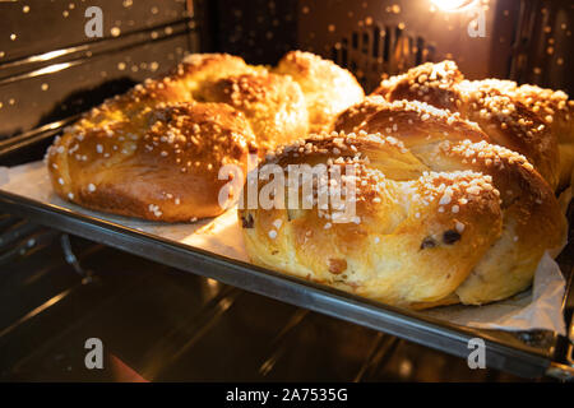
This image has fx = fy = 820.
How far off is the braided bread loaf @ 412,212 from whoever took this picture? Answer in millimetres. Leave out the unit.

454

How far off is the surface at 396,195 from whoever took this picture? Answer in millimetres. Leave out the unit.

467

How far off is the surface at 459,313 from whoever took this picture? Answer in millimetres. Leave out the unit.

458

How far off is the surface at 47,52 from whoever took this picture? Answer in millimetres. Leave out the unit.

581

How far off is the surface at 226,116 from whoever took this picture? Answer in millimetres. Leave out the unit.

587

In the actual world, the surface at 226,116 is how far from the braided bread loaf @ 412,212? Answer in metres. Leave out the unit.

0.187

